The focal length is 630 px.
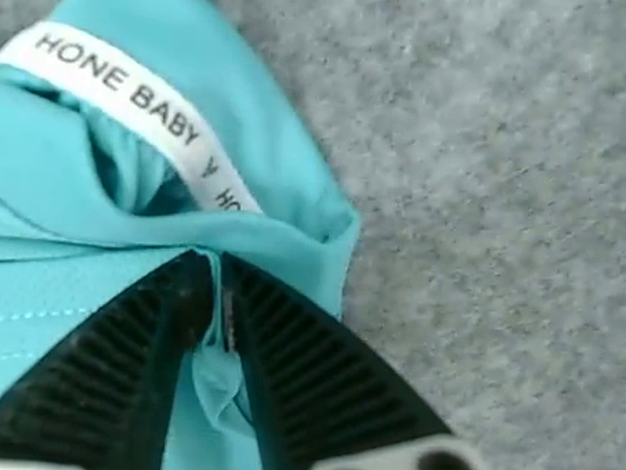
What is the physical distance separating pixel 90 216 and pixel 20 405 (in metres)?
0.04

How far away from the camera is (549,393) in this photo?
0.16m

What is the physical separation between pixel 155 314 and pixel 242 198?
1.11 inches

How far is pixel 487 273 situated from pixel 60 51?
100 millimetres

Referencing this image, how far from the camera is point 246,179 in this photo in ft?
0.40

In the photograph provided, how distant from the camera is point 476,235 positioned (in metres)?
0.14

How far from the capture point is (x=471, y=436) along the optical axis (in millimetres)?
167

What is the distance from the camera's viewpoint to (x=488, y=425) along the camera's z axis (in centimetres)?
16.6

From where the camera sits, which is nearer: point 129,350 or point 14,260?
point 129,350

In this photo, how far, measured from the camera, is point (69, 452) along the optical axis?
0.08m

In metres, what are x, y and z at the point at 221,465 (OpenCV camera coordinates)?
(-0.021, 0.051, 0.144)

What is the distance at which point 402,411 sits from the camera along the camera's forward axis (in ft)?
0.30

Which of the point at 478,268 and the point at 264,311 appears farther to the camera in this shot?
the point at 478,268

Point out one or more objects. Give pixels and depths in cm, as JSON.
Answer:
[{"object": "neck label", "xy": [133, 107], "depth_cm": 10.7}]

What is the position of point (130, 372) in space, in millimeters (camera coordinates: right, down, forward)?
(-28, 21, 95)

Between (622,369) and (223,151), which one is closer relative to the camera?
(223,151)

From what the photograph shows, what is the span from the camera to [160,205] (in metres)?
0.12
